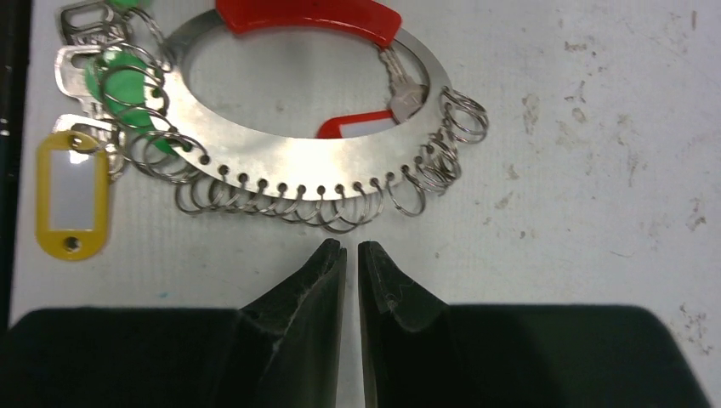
Prompt: How much reach is still needed along the approach axis to get level with the red plastic segment at (361, 17) in mm? A rough figure will do.
Response: around 90 mm

Prompt: How far is the green-tagged key at (123, 85) from the end of the gripper fingers in mm? A rough figure will do.
Response: around 112 mm

Prompt: Is the gripper to the left of the yellow-tagged key at (70, 229) in the image? Answer yes or no.
Response: no

Prompt: In the left-right direction, how far is the red plastic segment at (361, 17) from the fingers in mm? A rough figure will do.
Response: 5 mm right

